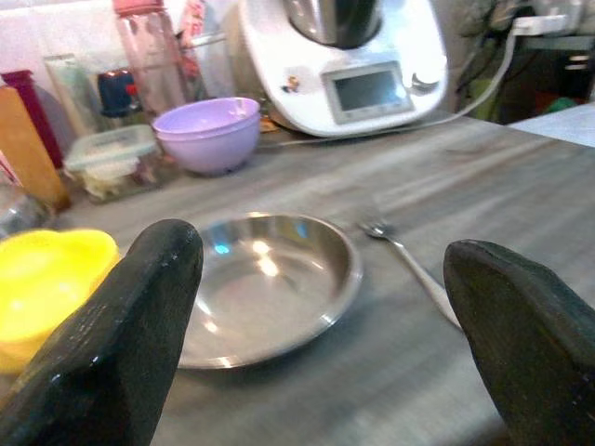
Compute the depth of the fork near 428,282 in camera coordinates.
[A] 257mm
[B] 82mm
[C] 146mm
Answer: A
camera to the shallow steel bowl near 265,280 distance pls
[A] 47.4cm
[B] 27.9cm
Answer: B
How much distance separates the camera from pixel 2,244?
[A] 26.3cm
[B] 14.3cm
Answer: A
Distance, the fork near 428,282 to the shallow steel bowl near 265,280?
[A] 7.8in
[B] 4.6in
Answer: B
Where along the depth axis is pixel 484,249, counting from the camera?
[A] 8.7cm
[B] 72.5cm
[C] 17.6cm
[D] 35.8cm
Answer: A
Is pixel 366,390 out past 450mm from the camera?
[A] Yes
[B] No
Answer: B
